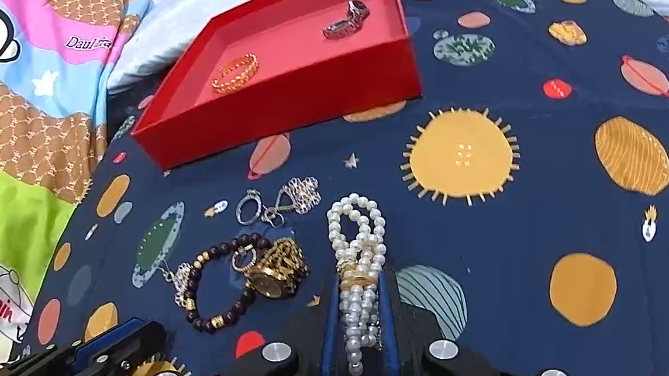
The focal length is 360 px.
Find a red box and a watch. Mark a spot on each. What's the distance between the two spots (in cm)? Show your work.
Red box: pixel (365, 70), depth ≈ 23.0 cm
Watch: pixel (278, 271), depth ≈ 18.4 cm
Difference across the image ≈ 13.1 cm
Depth difference = 23.0 - 18.4 = 4.6 cm
Distance = √(difference across the image² + depth difference²) = √(13.1² + 4.6²) = 13.9 cm
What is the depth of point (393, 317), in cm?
9.0
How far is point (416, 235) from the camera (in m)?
0.188
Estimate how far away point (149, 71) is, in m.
0.469
